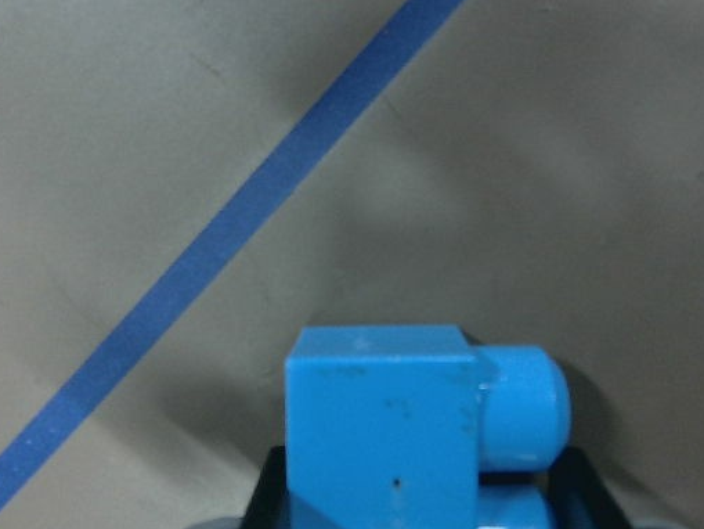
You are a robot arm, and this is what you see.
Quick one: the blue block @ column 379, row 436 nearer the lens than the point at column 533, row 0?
yes
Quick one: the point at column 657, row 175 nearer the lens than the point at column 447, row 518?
no
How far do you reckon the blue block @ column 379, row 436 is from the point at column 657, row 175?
roughly 8.8 cm
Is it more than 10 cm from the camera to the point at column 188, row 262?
yes
